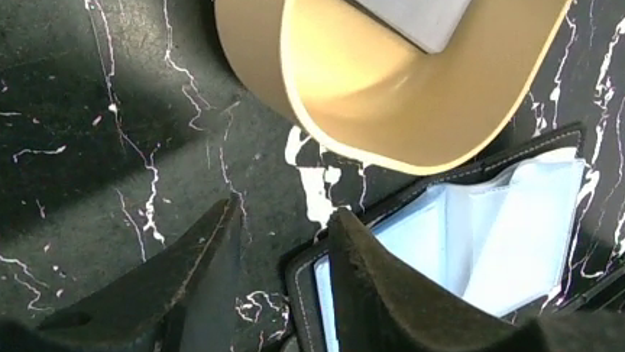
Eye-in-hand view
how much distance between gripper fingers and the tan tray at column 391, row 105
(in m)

0.068 m

